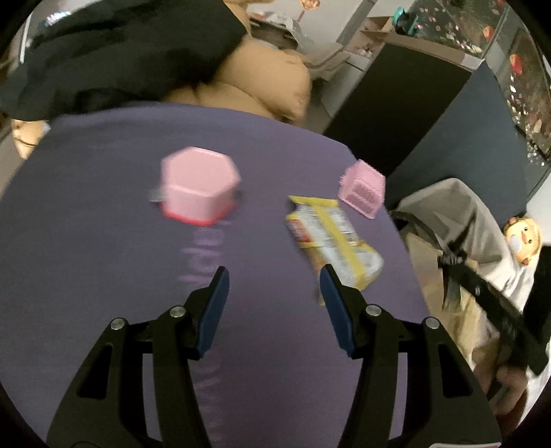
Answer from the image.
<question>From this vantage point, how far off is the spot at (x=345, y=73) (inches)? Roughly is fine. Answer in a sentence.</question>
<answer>The camera is separated from the spot at (x=345, y=73) by 84 inches.</answer>
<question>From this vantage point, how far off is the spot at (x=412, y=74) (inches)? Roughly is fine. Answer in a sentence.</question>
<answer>The camera is separated from the spot at (x=412, y=74) by 14 inches.</answer>
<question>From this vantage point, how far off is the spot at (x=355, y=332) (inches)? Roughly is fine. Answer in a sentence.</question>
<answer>The camera is separated from the spot at (x=355, y=332) by 3 inches.</answer>
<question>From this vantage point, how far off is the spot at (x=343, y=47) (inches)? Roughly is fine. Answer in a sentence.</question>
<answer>The camera is separated from the spot at (x=343, y=47) by 59 inches.</answer>
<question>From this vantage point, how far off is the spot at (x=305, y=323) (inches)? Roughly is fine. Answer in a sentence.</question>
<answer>The camera is separated from the spot at (x=305, y=323) by 6 inches.</answer>
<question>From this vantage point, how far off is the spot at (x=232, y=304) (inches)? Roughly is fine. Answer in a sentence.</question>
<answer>The camera is separated from the spot at (x=232, y=304) by 6 inches.</answer>
